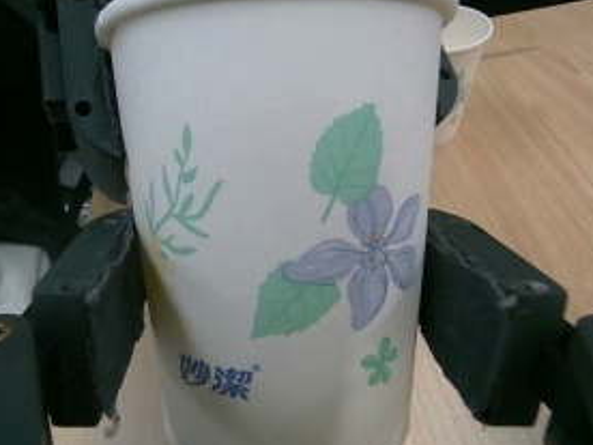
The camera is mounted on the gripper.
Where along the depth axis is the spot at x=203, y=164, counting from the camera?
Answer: In this image, the depth of the spot at x=203, y=164 is roughly 0.069 m.
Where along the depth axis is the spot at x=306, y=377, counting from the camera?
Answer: In this image, the depth of the spot at x=306, y=377 is roughly 0.077 m.
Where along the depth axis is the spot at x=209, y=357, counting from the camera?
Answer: In this image, the depth of the spot at x=209, y=357 is roughly 0.078 m.
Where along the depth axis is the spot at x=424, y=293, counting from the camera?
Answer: In this image, the depth of the spot at x=424, y=293 is roughly 0.093 m.
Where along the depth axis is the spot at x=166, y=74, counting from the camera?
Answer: In this image, the depth of the spot at x=166, y=74 is roughly 0.068 m.
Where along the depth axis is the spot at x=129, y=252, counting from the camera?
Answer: In this image, the depth of the spot at x=129, y=252 is roughly 0.078 m.
